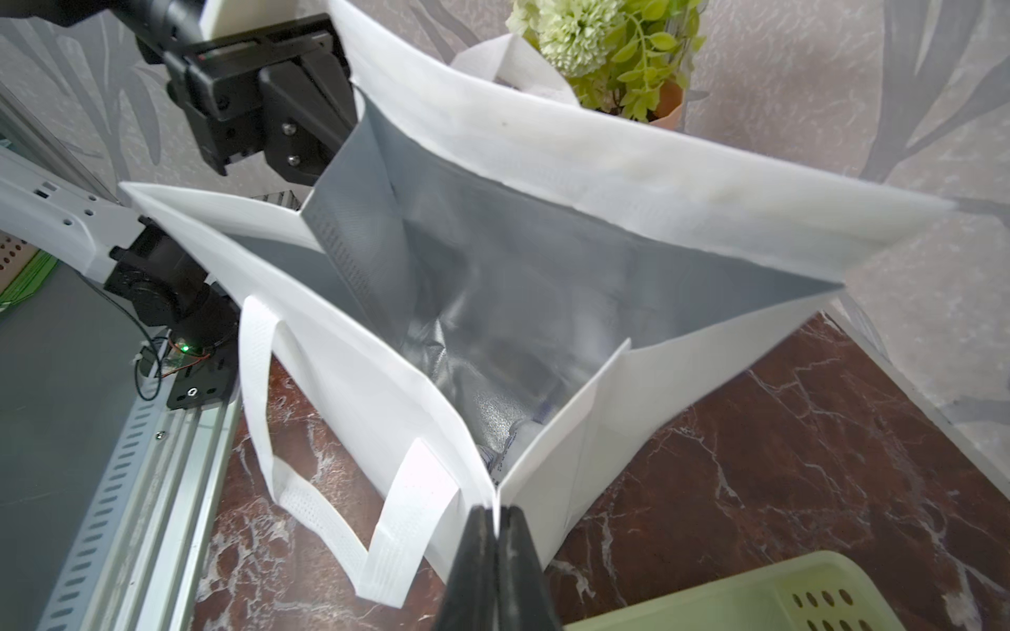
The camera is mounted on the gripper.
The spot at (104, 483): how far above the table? 0 millimetres.
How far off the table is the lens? 366 millimetres.
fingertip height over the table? 260 millimetres.
